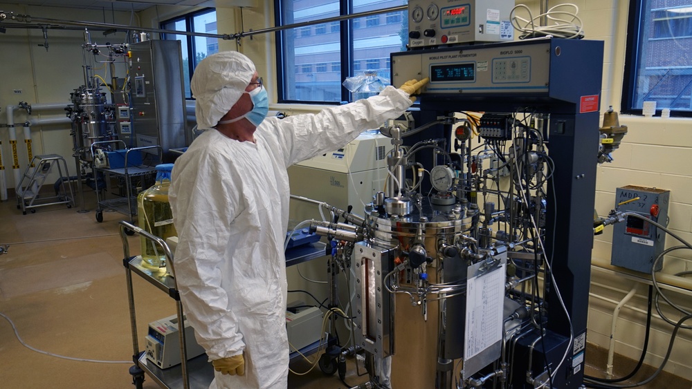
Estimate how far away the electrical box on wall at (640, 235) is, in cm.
230.7
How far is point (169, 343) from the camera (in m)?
2.27
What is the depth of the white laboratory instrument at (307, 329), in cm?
249.4
